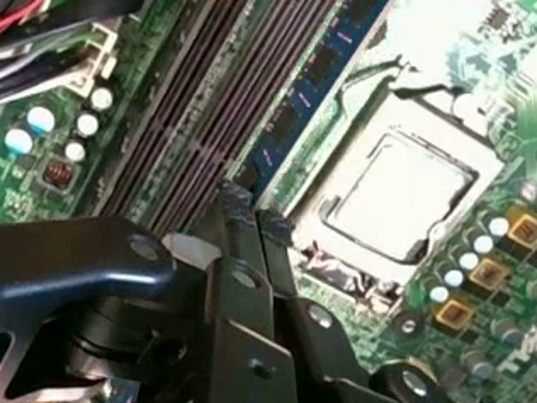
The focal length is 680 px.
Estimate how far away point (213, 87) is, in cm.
19.1
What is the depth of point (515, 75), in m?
0.195
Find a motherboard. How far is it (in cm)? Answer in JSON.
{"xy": [476, 97], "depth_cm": 19.8}
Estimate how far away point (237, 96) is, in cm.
19.4
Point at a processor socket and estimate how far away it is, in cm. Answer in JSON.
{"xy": [408, 172], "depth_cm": 20.5}
